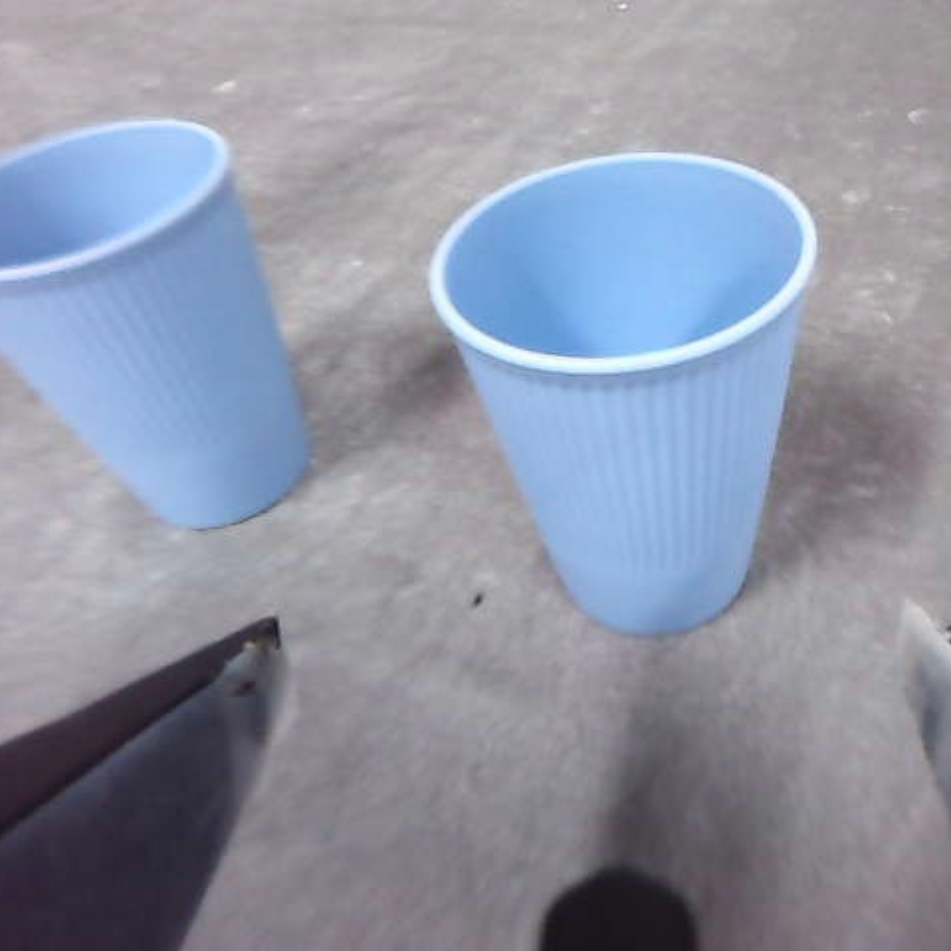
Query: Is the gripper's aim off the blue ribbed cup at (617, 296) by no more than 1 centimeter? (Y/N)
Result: N.
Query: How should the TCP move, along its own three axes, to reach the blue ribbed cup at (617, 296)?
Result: Right by 0.4 cm, up by 3.0 cm, forward by 12.6 cm.
